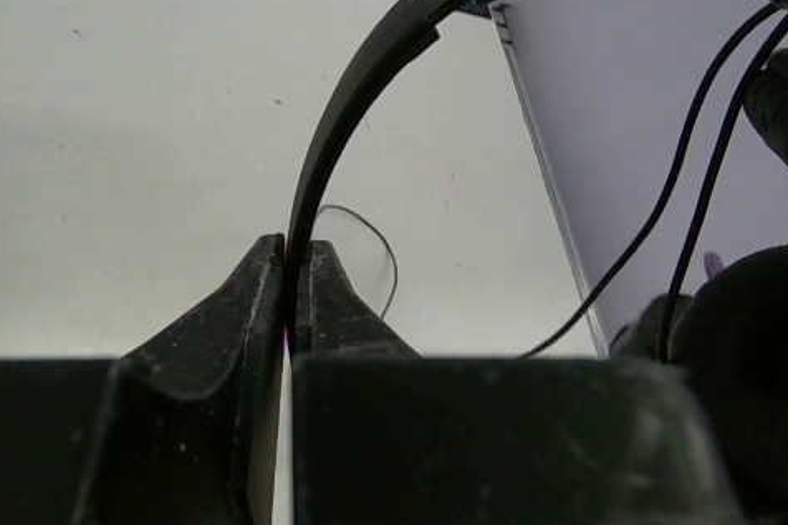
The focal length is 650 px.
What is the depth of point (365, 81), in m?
0.11
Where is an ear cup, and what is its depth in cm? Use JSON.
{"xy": [768, 338], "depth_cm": 16.0}
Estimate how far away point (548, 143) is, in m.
0.94
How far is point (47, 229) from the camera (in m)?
0.51
